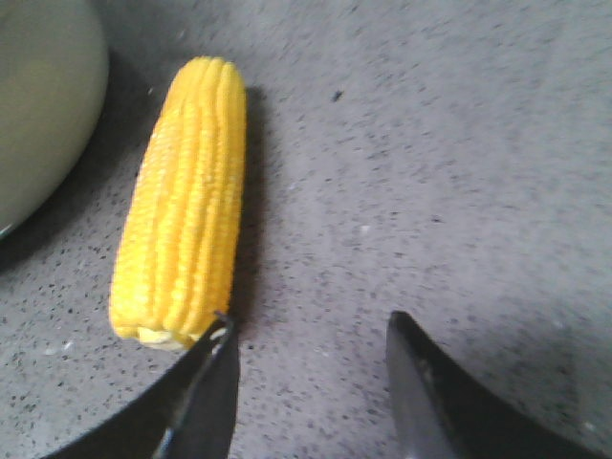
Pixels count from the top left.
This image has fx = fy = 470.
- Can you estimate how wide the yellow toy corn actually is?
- 0.049 meters
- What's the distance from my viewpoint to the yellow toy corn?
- 0.198 meters
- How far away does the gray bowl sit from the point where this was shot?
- 0.235 meters
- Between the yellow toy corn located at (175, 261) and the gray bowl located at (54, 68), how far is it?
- 0.123 meters
